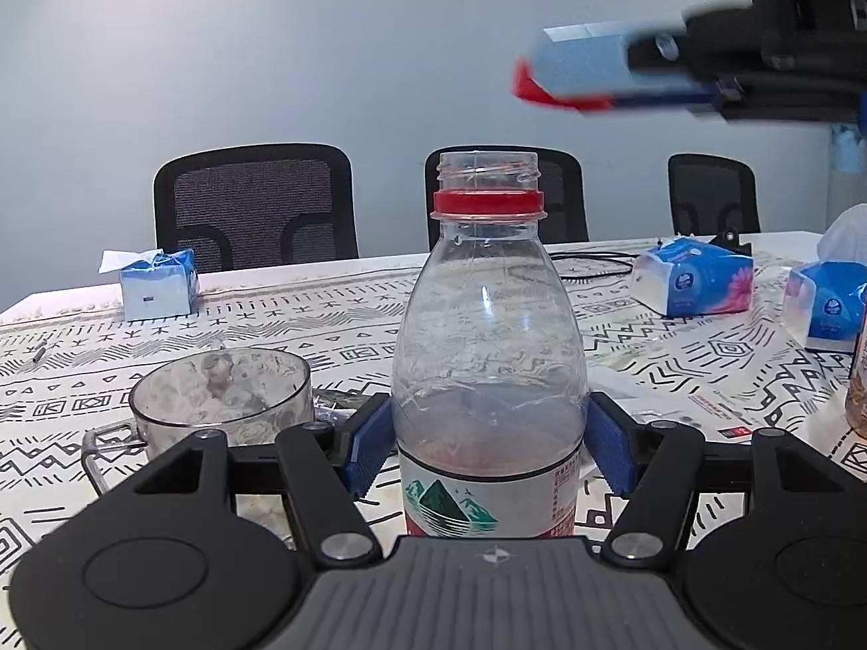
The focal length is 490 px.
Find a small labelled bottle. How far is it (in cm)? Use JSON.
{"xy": [491, 393], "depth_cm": 12.3}
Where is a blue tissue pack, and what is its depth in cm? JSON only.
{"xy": [687, 276], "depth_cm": 58.4}
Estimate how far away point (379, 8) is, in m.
1.661
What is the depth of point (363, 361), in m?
0.462
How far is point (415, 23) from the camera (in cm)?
173.0
